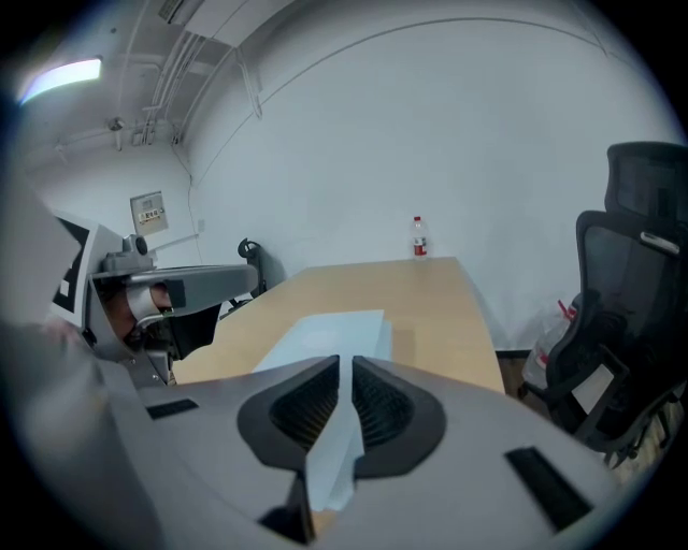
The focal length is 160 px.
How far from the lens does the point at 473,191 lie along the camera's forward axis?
1.992ft

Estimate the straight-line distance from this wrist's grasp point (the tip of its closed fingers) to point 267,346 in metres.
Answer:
0.462

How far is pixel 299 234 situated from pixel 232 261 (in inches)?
47.76

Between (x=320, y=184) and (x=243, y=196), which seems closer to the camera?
(x=320, y=184)

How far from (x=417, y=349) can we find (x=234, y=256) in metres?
2.035

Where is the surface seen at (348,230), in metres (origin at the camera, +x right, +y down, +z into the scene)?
(0.017, -0.282, 0.974)

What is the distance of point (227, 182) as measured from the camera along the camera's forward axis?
1293 mm

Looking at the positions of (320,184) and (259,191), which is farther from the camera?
(259,191)

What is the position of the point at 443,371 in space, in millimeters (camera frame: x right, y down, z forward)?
(192, 188, 265)

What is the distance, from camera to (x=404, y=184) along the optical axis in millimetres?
739

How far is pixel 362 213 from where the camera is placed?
895 millimetres

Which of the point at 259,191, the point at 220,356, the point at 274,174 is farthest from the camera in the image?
the point at 259,191

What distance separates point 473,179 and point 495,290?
1.971ft

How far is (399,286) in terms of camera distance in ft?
2.078

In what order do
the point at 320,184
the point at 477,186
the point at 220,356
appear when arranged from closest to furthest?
the point at 220,356, the point at 477,186, the point at 320,184

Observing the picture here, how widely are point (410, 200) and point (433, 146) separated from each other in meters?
0.297

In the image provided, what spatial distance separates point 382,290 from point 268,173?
3.945ft

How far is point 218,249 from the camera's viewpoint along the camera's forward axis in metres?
1.829

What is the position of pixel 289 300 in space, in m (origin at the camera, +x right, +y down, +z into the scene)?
(-0.272, 0.117, 0.752)

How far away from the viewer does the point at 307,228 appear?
1096 millimetres

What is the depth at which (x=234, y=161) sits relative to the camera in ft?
3.787

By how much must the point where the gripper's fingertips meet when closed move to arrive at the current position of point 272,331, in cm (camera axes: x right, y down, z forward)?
(-25.5, 14.5, 42.6)

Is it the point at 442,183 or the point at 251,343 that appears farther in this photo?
the point at 442,183

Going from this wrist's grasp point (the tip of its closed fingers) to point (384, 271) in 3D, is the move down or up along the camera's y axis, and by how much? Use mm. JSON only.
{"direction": "up", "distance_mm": 78}

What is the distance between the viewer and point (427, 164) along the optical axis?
2.141 feet

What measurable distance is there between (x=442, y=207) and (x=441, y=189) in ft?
0.298

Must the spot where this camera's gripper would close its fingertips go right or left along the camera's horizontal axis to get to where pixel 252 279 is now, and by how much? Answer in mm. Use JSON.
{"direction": "left", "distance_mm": 81}
